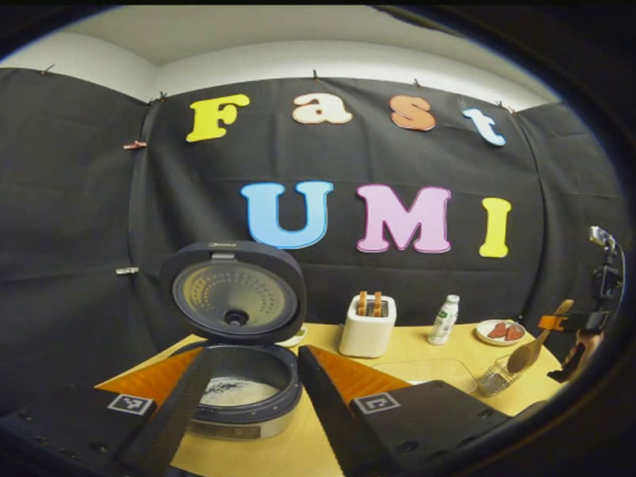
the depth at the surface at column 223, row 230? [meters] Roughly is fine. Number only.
0.89
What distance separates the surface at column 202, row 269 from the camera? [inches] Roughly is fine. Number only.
13
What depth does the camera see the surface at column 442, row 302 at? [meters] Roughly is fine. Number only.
0.84
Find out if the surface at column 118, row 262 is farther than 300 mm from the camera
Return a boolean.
true
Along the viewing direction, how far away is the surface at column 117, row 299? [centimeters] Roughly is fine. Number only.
81
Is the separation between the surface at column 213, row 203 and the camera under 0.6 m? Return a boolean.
false
